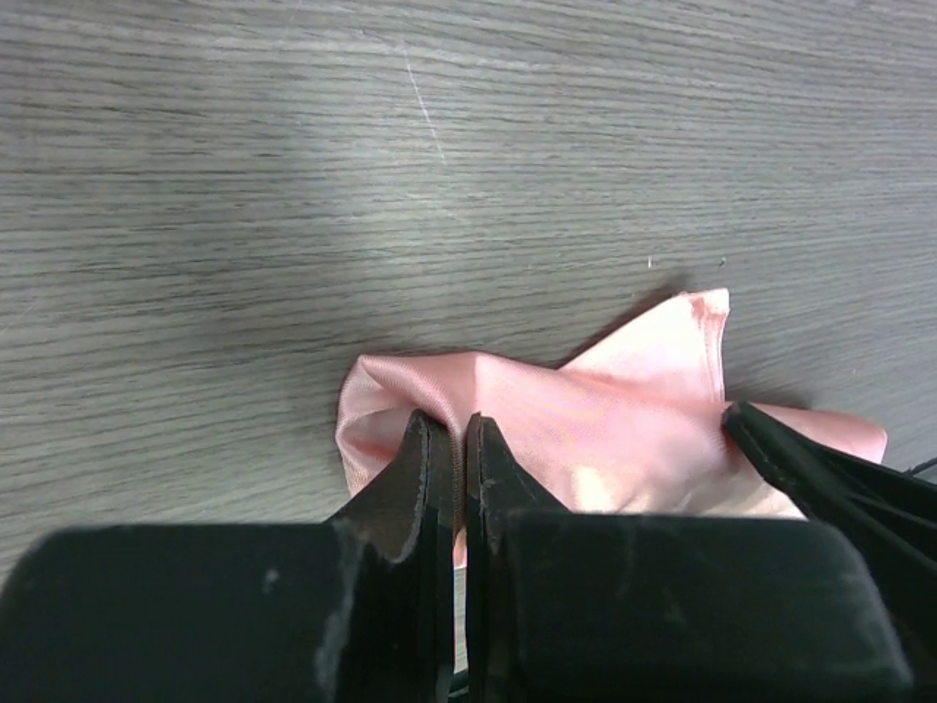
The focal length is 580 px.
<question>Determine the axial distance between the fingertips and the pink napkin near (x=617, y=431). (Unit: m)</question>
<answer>The pink napkin near (x=617, y=431): 0.013 m.</answer>
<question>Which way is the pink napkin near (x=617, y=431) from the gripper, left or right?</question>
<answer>Looks like right.</answer>
